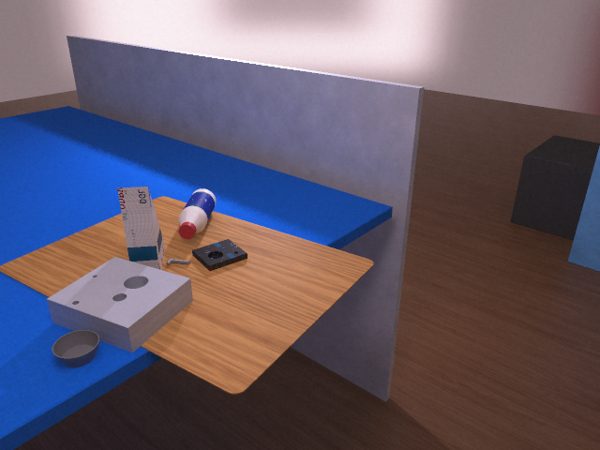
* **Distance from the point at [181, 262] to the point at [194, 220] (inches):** 4 inches
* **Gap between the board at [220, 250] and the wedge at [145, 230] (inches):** 2 inches
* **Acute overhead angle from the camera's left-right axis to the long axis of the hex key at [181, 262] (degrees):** 11°
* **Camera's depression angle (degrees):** 26°
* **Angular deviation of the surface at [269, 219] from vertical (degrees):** 90°
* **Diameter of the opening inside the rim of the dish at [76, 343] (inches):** 2 inches
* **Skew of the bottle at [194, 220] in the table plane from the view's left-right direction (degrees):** 88°
